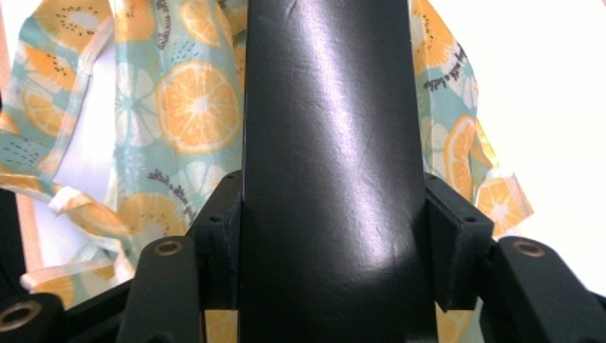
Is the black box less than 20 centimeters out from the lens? Yes.
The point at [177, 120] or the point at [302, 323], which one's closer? The point at [302, 323].
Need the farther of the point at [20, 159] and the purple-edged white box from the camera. Purple-edged white box not visible.
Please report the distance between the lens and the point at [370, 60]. 9.2 centimeters.
